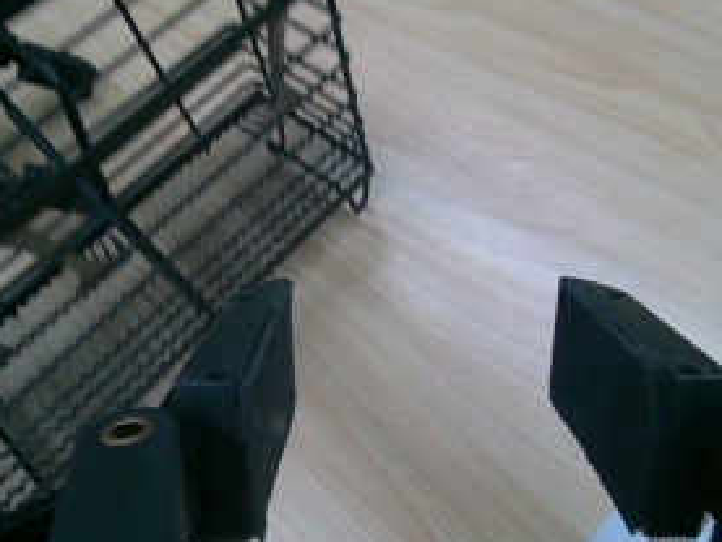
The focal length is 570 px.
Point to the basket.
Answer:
(149, 165)

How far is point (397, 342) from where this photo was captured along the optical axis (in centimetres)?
24.0

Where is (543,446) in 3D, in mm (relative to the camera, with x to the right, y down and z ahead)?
(69, 66, 210)

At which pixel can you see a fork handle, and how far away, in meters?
[277,48], 0.238 meters

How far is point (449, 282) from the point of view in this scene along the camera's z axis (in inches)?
9.86

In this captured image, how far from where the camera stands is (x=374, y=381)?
0.234 metres

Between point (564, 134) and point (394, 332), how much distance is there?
5.26 inches

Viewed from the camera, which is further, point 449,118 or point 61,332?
point 449,118

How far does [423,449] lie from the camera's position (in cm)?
21.7

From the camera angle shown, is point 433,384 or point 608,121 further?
point 608,121

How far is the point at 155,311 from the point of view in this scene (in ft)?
0.845

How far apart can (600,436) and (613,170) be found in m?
0.213

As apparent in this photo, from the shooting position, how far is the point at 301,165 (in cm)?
29.4

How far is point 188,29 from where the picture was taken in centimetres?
37.2

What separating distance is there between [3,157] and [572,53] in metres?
0.329

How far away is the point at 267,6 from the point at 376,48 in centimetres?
18.2

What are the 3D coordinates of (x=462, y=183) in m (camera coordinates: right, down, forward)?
(0.050, -0.042, 0.276)

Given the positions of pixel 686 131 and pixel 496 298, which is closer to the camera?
pixel 496 298

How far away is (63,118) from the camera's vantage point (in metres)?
0.354
